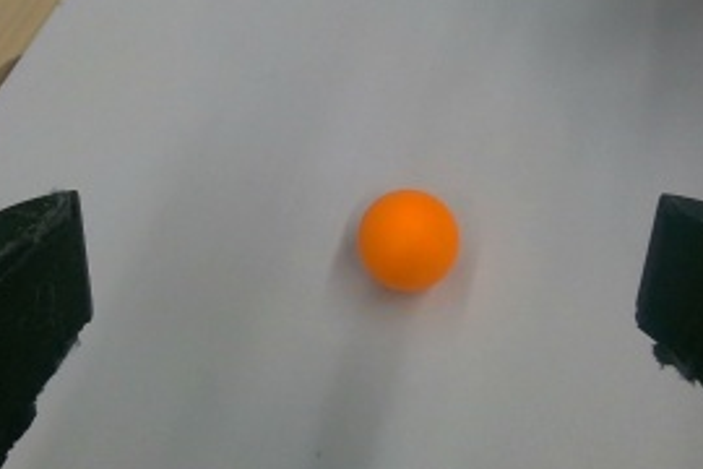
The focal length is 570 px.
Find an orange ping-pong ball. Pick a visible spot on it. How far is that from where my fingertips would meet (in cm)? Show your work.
Where the fingertips would meet: at (360, 212), depth ≈ 11.4 cm
Orange ping-pong ball: at (407, 227), depth ≈ 21.3 cm
Ahead = object depth − fingertip depth = 21.3 − 11.4 = 9.9 cm
Right of the fingertips ≈ 2.6 cm
Down from the fingertips ≈ 1.2 cm
Straight-line distance = √(ahead² + right² + down²) = √(9.9² + 2.6² + 1.2²) = 10.3 cm
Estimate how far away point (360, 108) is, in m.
0.290
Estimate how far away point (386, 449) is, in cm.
21.2
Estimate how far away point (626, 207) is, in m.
0.243
